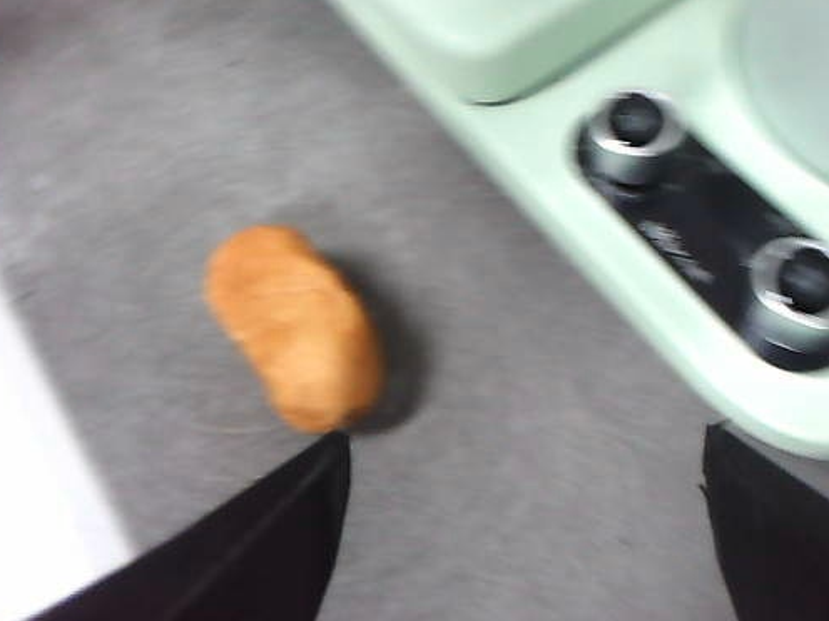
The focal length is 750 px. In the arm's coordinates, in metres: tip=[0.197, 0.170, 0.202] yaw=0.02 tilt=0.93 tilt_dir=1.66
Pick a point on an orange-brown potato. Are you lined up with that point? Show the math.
Orange-brown potato: at (283, 304)
Where the gripper would land, going straight down: (565, 612)
Error right in the image: about -0.105 m
Error up in the image: about 0.103 m
Image right, in the arm's axes = (cos(yaw), sin(yaw)) = (cos(0.02), sin(0.02)) = (1.000, 0.020)
Image up, in the arm's axes = (-sin(yaw), cos(yaw)) = (-0.020, 1.000)
Move = error right * image right + error up * image up = -0.105 * (1.000, 0.020) + 0.103 * (-0.020, 1.000) = (-0.107, 0.101) m
New position = tip + move = (0.197, 0.170) + (-0.107, 0.101) = (0.090, 0.271) m
Length of the move = sqrt((-0.107)^2 + 0.101^2) = 0.147 m
Lined up (within 0.02 m)? 0.147 >= 0.02, so no
